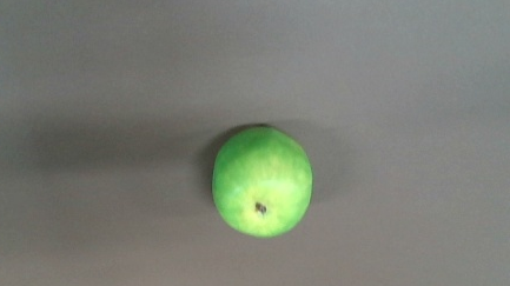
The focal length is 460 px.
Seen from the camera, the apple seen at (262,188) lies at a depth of 0.33 meters.
